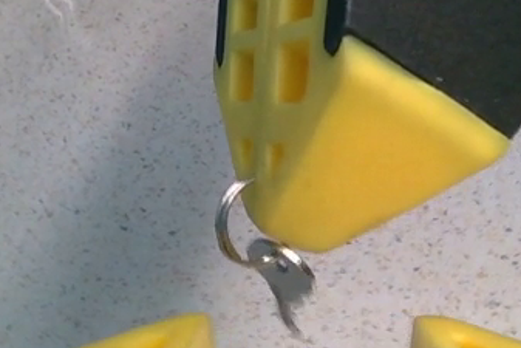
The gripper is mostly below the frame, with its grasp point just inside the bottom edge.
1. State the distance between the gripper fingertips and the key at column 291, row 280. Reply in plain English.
The key at column 291, row 280 lies roughly 21 millimetres from the fingertips.
